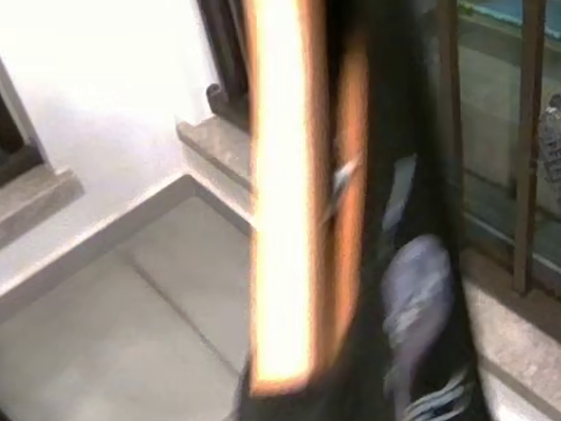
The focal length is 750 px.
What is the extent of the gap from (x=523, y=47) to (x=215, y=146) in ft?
2.677

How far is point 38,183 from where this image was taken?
1.643 meters

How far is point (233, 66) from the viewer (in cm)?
161.1

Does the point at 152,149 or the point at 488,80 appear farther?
the point at 152,149

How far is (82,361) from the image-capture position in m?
1.613

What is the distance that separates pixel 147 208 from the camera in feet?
6.141

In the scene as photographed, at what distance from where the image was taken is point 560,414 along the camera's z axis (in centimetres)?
110.2

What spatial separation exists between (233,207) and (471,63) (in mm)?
849

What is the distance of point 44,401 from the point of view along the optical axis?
1.558m

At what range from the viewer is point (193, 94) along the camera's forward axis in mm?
1666

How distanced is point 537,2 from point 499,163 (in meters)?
0.293

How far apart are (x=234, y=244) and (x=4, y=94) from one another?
62.0 centimetres

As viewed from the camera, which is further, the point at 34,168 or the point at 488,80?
the point at 34,168

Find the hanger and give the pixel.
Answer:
[272, 59]

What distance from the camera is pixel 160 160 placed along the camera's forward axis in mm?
1825

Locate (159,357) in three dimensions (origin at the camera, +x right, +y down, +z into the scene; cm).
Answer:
(-25.5, 30.3, 158.4)

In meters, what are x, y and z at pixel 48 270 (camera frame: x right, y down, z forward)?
(-0.566, 0.142, 1.798)
